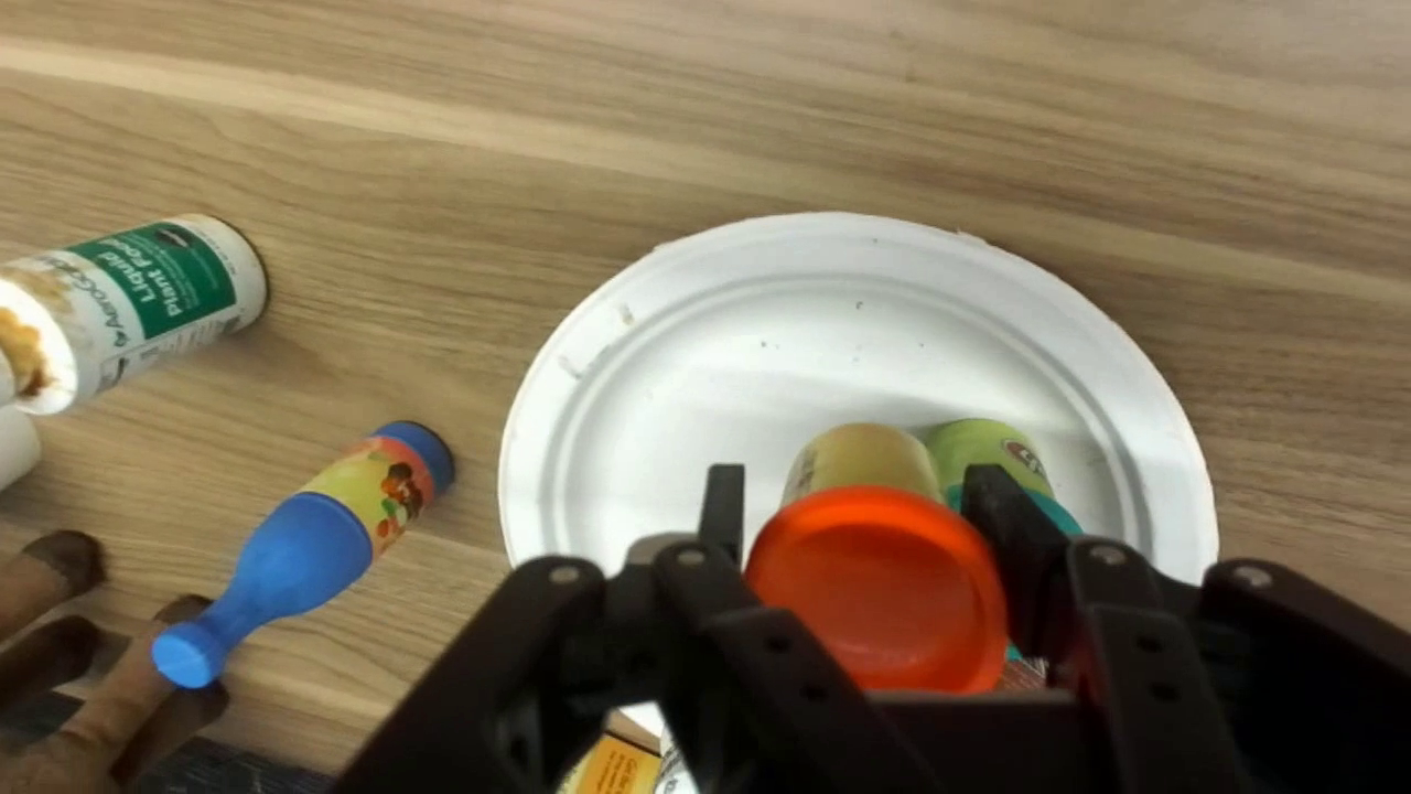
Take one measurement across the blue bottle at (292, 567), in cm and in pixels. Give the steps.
Real size ≈ 10.7 cm
Edges: (176, 684), (429, 431)
Size in pixels = √((429 - 176)² + (684 - 431)²) = 358 px
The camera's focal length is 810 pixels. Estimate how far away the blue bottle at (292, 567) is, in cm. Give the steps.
Depth = focal length × real size / size in pixels = 810 × 10.7 / 358 = 24.2 cm
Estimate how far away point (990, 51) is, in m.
0.199
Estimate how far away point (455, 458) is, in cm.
29.6
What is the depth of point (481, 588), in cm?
32.2
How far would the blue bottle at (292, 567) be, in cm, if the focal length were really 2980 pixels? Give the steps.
Depth = focal length × real size / size in pixels = 2980 × 10.7 / 358 = 89.1 cm
